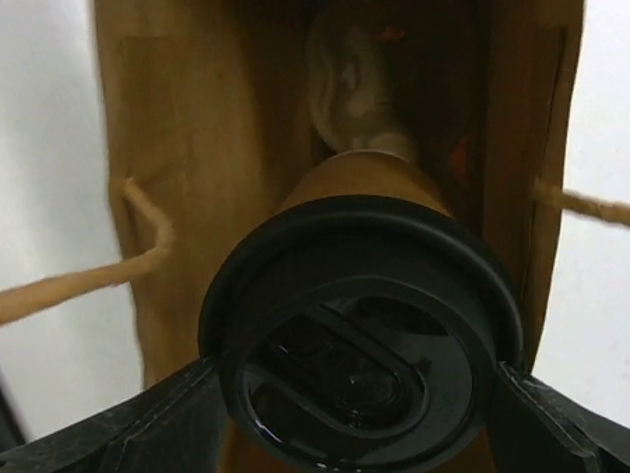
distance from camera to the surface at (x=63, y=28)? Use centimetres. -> 35.3 centimetres or so.
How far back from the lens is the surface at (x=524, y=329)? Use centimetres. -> It's 13.2 centimetres away.
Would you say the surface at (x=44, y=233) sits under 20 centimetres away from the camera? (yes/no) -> no
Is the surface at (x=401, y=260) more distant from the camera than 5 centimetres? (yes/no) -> yes
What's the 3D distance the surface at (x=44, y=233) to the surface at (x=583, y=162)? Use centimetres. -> Approximately 46.6 centimetres.
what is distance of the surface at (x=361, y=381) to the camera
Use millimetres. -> The camera is 138 millimetres from the surface at (x=361, y=381).
